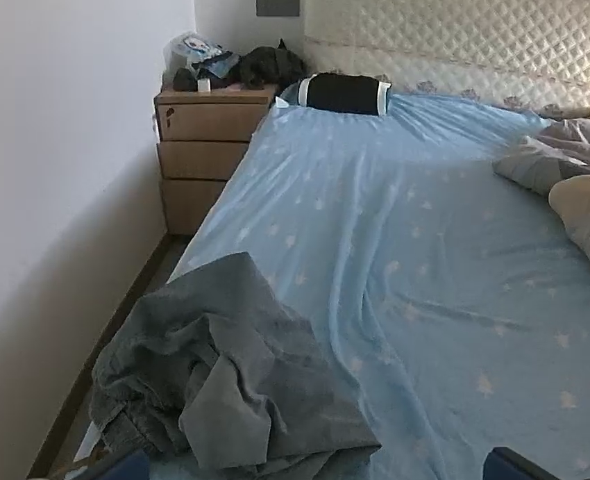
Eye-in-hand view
1. Kindly provide the distance between pixel [436, 255] and the bed seen at [443, 285].
(1) 87 millimetres
(2) 38 millimetres
(3) 57 millimetres
(1)
2. Where along the depth axis is the quilted headboard seen at [513, 35], counting from the camera?
(1) 1526 millimetres
(2) 886 millimetres
(1)
3. the depth at the wooden nightstand seen at [207, 146]?
(1) 1116 millimetres
(2) 1650 millimetres
(2)
4. What's farther from the viewpoint: the dark roll pillow seen at [346, 94] or the crumpled grey-blue garment seen at [228, 383]?
(1) the crumpled grey-blue garment
(2) the dark roll pillow
(2)
5. Let me know the depth of the bed seen at [443, 285].
(1) 3522 millimetres
(2) 831 millimetres
(3) 1711 millimetres
(4) 404 millimetres
(2)
